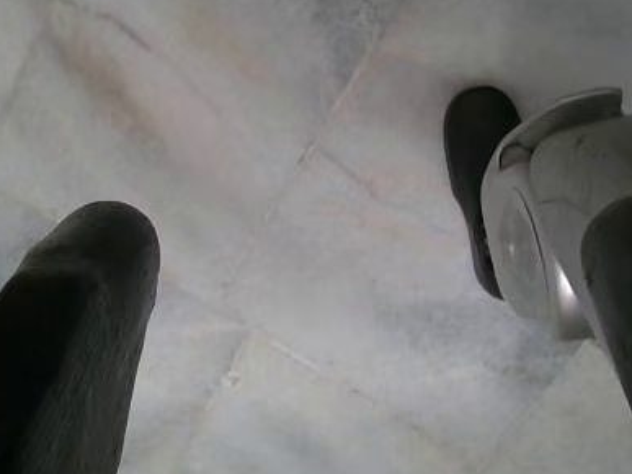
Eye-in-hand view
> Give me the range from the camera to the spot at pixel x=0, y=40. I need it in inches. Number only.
23.3
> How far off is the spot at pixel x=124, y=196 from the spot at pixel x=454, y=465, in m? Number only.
0.405
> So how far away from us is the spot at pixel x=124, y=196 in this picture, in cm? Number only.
62.0
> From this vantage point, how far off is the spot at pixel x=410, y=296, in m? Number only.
0.614
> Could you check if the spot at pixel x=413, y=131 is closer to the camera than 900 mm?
Yes
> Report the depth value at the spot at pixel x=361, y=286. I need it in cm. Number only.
61.7
